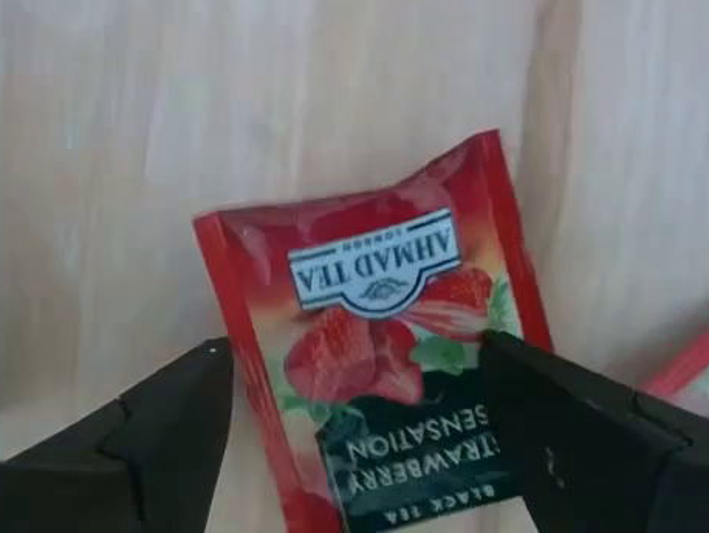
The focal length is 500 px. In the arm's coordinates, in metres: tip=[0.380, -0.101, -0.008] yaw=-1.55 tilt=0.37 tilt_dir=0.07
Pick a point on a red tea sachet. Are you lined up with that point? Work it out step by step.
Red tea sachet: pixel (372, 324)
Going straight down, the gripper lands at: (352, 346)
Error right in the image ≈ 0.003 m
Error up in the image ≈ 0.006 m
Image right, in the arm's axes = (cos(yaw), sin(yaw)) = (cos(-1.55), sin(-1.55)) = (0.021, -1.000)
Image up, in the arm's axes = (-sin(yaw), cos(yaw)) = (1.000, 0.021)
Move = error right × image right + error up × image up = 0.003 × (0.021, -1.000) + 0.006 × (1.000, 0.021) = (0.006, -0.003) m
New position = tip + move = (0.380, -0.101) + (0.006, -0.003) = (0.386, -0.104) m
Length of the move = √(0.006² + (-0.003)²) = 0.007 m
Lined up (within 0.02 m)? 0.007 < 0.02, so yes
